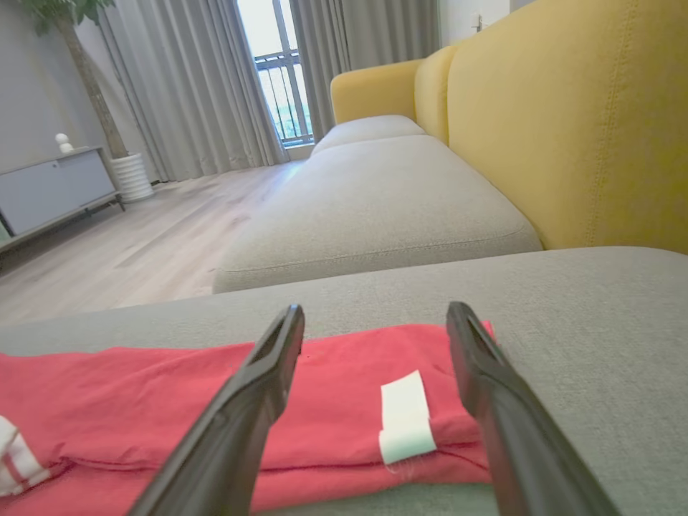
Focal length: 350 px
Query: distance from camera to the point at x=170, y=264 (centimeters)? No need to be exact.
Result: 162
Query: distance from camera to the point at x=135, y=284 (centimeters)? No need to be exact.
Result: 149
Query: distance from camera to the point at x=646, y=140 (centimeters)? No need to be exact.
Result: 41
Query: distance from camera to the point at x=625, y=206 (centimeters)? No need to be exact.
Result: 44
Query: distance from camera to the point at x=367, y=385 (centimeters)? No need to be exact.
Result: 21
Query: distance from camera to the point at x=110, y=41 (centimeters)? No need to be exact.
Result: 333
